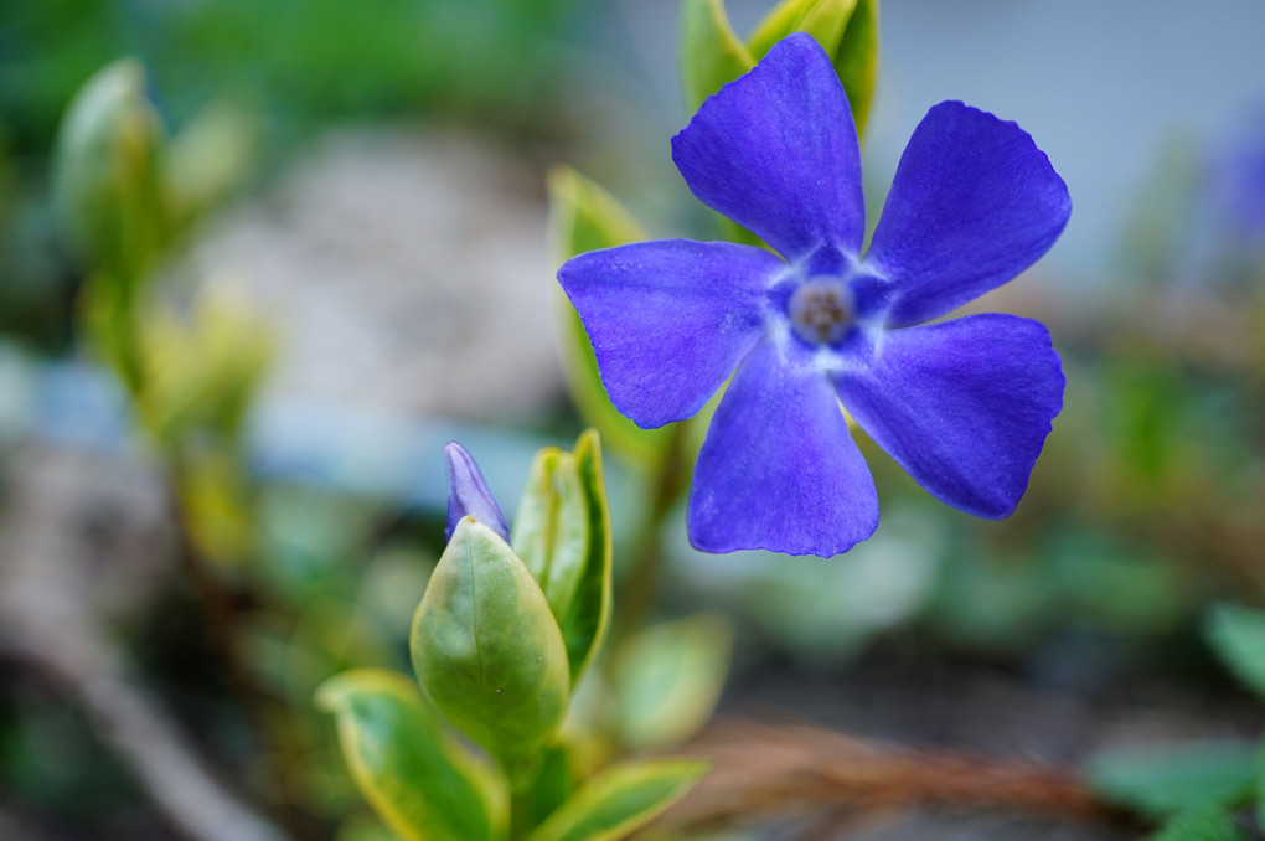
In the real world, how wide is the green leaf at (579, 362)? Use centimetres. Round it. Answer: 1 cm
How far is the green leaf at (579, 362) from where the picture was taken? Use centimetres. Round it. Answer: 13 cm
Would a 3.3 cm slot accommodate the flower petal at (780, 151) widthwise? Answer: yep
